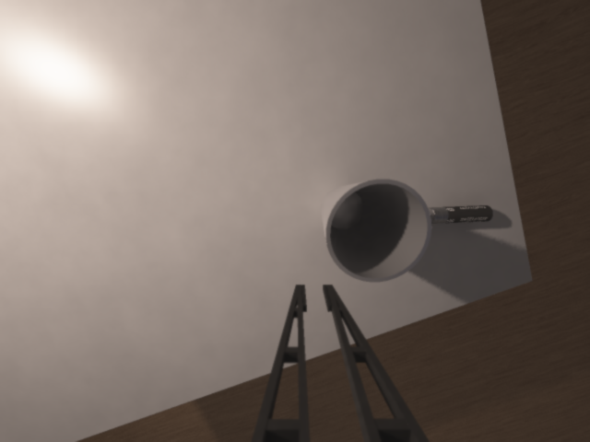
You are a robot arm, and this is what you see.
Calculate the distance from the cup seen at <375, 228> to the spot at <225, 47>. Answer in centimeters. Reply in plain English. The spot at <225, 47> lies at a distance from the cup seen at <375, 228> of about 23.1 centimeters.
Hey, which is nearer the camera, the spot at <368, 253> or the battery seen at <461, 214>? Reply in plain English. When the spot at <368, 253> and the battery seen at <461, 214> are compared by distance to the camera, the closer is the spot at <368, 253>.
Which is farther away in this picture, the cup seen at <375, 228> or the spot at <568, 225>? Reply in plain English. Between the cup seen at <375, 228> and the spot at <568, 225>, the more distant from the lens is the spot at <568, 225>.
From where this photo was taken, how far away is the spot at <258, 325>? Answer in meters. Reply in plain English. The estimated depth of the spot at <258, 325> from the camera is 0.293 meters.
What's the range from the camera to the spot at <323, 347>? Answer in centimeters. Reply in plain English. The distance from the camera to the spot at <323, 347> is 30.2 centimeters.
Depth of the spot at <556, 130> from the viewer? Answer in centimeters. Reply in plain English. The spot at <556, 130> sits 84.6 centimeters from the camera.
